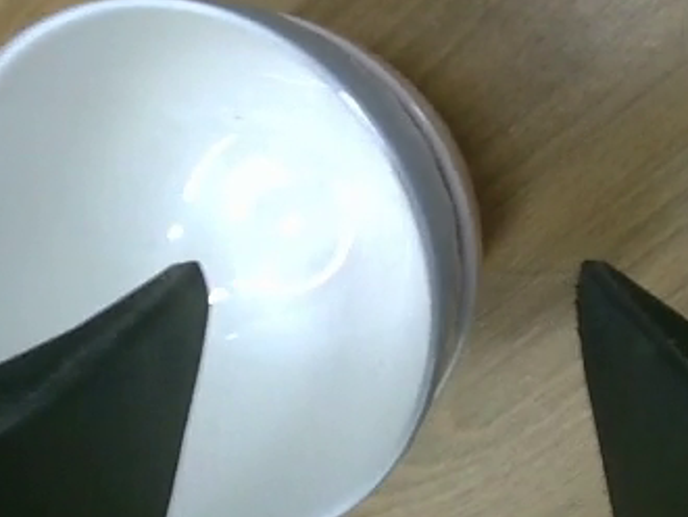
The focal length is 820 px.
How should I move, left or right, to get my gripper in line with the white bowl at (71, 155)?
left
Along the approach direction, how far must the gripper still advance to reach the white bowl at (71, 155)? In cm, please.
approximately 4.2 cm
